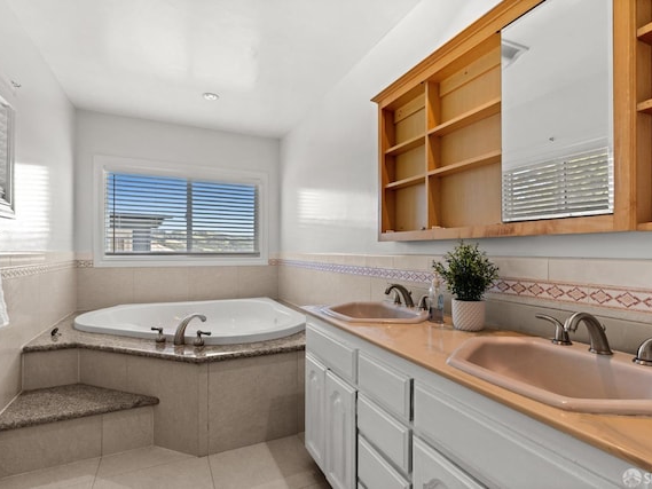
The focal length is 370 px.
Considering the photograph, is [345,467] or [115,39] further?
[115,39]

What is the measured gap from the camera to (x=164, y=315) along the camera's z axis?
3487mm

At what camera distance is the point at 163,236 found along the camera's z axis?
381 cm

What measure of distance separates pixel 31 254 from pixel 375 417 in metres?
2.33

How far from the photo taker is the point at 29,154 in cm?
234

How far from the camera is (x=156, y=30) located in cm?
221

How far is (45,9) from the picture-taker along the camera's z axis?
205 centimetres

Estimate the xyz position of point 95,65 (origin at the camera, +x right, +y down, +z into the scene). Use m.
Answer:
(-1.62, -1.26, 2.66)

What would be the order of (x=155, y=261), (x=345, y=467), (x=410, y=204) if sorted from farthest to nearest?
(x=155, y=261), (x=410, y=204), (x=345, y=467)

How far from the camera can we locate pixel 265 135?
162 inches

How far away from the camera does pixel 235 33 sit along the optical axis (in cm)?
224

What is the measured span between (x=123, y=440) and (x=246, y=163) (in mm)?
2802

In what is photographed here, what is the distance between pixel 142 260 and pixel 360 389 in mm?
2971

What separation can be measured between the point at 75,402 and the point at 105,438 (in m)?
0.28

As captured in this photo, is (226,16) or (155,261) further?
(155,261)

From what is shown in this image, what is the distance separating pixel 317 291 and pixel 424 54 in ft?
6.33

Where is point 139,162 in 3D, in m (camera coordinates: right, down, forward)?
(-1.81, -0.80, 3.65)

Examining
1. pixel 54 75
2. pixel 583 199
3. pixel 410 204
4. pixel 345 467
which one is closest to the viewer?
pixel 583 199

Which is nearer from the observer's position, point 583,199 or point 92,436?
point 583,199

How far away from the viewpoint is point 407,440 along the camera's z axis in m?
1.15

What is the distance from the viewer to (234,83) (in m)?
2.88

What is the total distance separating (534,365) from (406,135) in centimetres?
136

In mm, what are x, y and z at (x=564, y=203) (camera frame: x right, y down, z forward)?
(785, -136, 1208)
